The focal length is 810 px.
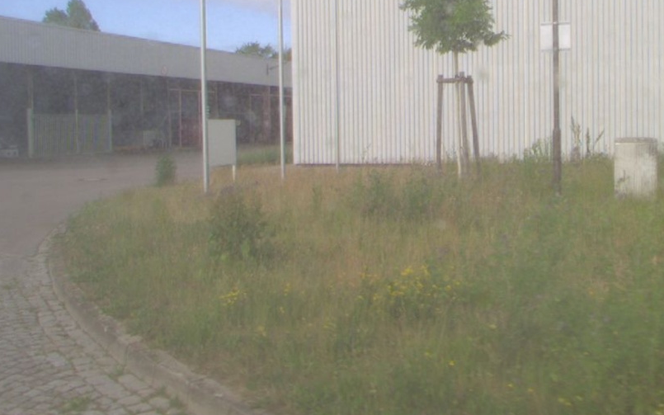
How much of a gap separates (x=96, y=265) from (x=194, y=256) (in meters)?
0.97

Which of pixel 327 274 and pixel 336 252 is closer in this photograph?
pixel 327 274

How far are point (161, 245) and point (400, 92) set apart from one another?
16.4 metres

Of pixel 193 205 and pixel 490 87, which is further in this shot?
pixel 490 87

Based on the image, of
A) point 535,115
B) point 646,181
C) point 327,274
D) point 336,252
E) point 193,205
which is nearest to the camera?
point 327,274

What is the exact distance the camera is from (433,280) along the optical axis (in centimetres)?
648

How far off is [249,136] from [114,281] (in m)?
50.1

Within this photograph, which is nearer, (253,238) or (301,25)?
(253,238)

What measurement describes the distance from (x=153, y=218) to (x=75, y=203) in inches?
203

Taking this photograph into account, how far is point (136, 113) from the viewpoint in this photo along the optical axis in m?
47.5

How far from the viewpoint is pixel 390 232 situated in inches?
386

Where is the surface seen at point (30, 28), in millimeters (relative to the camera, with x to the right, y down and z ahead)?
(-12509, -7256, 34942)

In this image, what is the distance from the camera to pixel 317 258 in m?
7.28

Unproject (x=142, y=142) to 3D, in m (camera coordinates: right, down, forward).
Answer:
(-9.93, -3.35, 43.93)

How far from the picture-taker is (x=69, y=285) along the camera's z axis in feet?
25.3

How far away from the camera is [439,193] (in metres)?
11.3

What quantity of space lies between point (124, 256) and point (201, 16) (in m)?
7.26

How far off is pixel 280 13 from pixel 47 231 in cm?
767

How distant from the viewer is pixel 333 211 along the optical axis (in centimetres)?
1093

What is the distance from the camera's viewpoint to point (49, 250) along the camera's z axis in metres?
10.5

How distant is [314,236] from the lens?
930cm

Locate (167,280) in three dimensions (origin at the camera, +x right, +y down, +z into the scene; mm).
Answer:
(-1424, 604, 7341)

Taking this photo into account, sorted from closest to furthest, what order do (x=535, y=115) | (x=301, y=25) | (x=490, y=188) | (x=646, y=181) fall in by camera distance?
1. (x=646, y=181)
2. (x=490, y=188)
3. (x=535, y=115)
4. (x=301, y=25)
